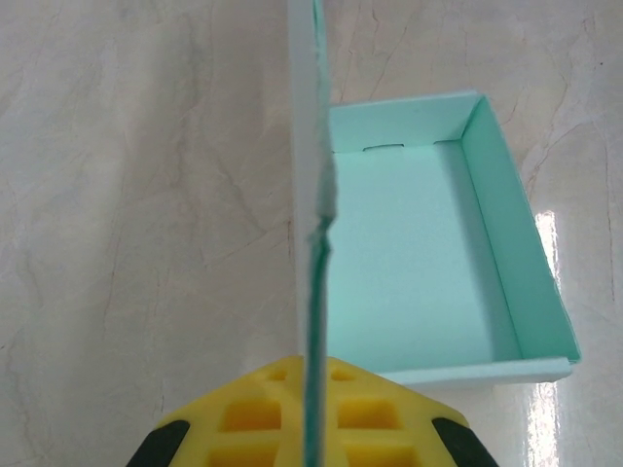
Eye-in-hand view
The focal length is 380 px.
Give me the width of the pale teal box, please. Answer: Approximately 10.4cm.
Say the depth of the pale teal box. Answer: Approximately 20.6cm.
